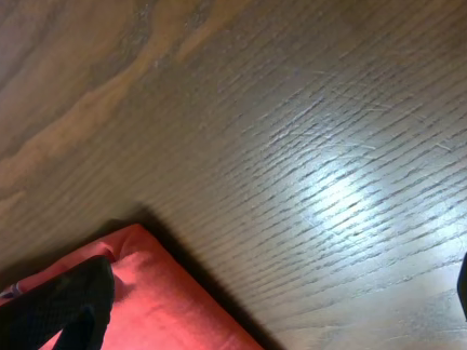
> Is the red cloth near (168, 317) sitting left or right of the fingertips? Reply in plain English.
Relative to my fingers, the red cloth near (168, 317) is on my left.
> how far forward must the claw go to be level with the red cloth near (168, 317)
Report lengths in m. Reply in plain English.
Ignoring sideways offset, the red cloth near (168, 317) is ahead of the fingertips along the gripper's axis by 0.074 metres.
